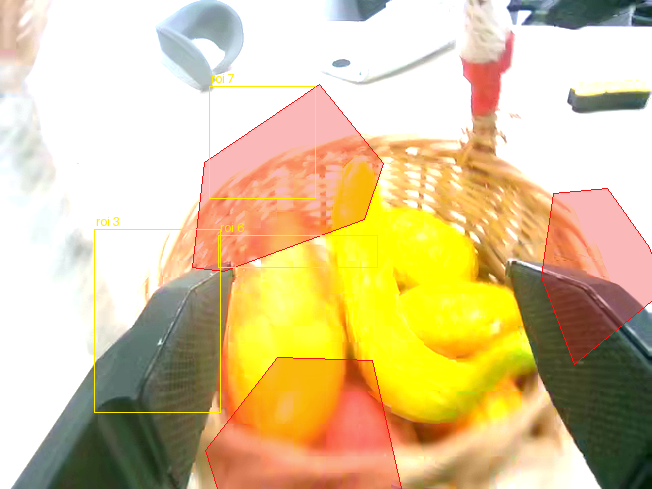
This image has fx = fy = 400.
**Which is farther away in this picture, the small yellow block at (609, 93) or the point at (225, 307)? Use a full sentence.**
Comparing the small yellow block at (609, 93) with the point at (225, 307), the object at greater depth is the small yellow block at (609, 93).

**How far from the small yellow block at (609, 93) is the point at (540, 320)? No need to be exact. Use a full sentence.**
The point at (540, 320) and the small yellow block at (609, 93) sit about 45 cm from each other.

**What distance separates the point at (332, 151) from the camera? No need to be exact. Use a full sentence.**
Relative to the camera, the point at (332, 151) sits at a depth of 25 cm.

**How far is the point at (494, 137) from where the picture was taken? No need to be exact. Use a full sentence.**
The distance between the lens and the point at (494, 137) is 21 cm.

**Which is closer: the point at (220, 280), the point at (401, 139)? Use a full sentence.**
Checking the point at (220, 280) against the point at (401, 139), the one with less depth is the point at (220, 280).

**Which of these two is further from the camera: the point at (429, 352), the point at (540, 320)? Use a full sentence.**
Measured from the camera, the farther of the point at (429, 352) and the point at (540, 320) is the point at (429, 352).

